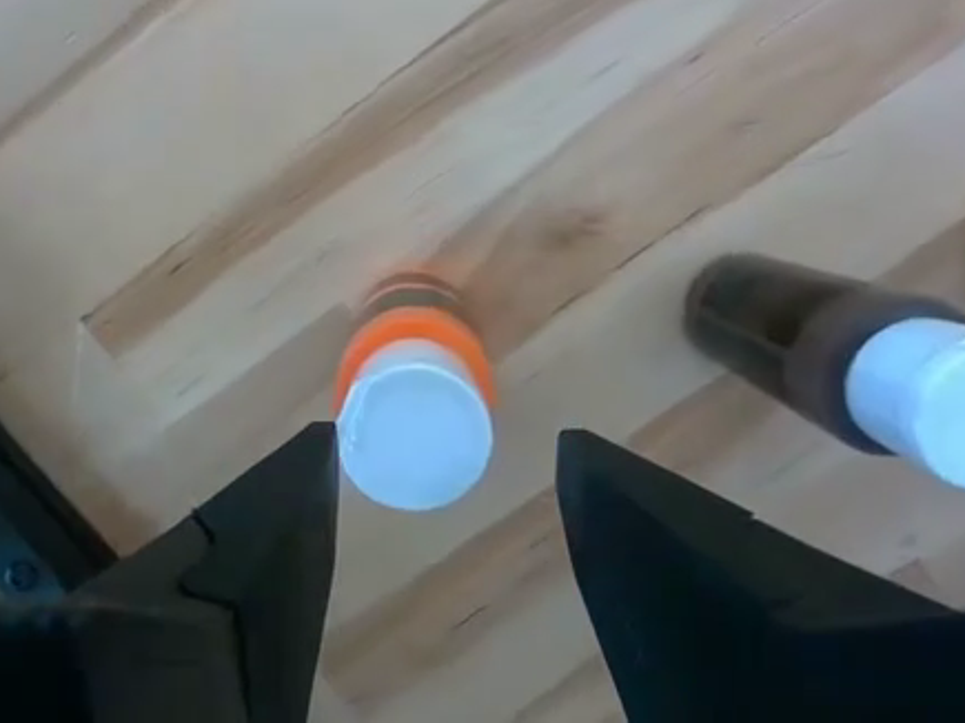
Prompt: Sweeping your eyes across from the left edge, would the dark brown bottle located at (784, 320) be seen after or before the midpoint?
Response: after

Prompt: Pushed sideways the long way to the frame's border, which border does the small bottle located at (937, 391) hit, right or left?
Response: left

